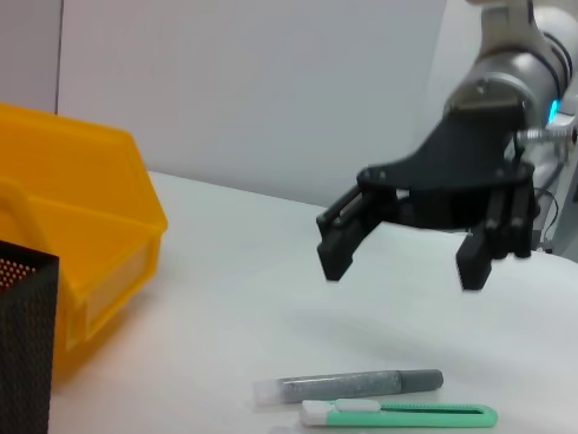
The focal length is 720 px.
Depth reading at point (196,158)?
0.811 m
Q: distance between the glue stick at pixel (352,386) and point (313,28)?
0.436 m
Between the glue stick at pixel (352,386) and point (275,133), which is at greater depth?
Point (275,133)
